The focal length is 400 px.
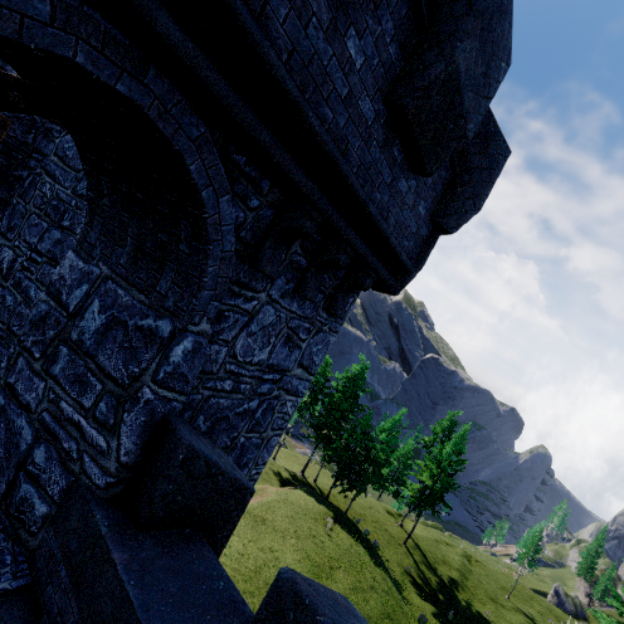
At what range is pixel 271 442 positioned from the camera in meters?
6.61

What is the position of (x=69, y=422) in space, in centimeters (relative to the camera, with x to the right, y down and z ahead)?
(-245, 113, 434)

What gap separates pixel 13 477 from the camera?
452 cm

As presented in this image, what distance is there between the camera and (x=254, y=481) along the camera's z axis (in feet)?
22.2

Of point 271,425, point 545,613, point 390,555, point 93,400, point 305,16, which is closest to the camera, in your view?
point 305,16

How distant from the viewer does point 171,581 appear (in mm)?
3403

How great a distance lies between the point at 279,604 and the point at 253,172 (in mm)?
3444

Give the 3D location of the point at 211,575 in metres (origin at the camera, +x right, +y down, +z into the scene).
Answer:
(-0.87, 2.35, 3.67)

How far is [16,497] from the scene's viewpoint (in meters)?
4.42

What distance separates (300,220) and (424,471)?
131 ft

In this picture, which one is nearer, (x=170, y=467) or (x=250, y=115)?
(x=250, y=115)

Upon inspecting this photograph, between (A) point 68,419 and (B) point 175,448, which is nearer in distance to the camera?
(B) point 175,448

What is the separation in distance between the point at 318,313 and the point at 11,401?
3.79 m

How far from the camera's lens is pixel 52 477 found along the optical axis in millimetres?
4270

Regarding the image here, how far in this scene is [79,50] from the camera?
240cm

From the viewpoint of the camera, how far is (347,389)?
137ft

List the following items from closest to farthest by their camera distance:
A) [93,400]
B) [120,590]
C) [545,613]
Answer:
[120,590]
[93,400]
[545,613]

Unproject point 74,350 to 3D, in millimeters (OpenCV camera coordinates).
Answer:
(-2524, 414, 4576)

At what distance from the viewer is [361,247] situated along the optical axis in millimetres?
5216

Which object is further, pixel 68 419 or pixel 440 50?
pixel 68 419

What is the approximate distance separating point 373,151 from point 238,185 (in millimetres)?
1564

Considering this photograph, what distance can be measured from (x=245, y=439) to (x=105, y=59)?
4.80m

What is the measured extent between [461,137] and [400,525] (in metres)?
45.6
